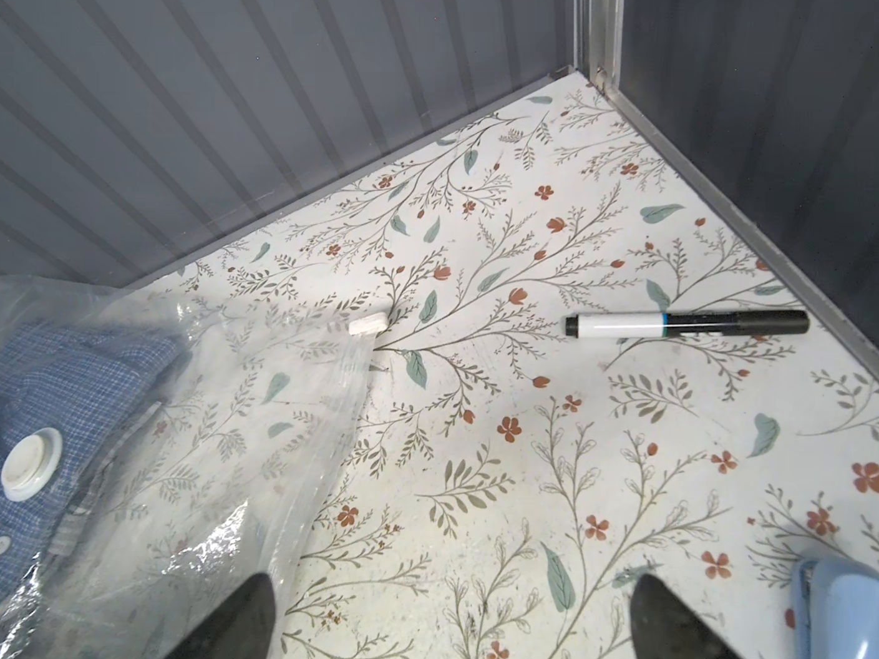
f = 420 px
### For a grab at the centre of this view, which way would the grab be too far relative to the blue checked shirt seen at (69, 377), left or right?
Right.

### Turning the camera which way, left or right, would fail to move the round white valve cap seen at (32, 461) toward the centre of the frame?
Right.

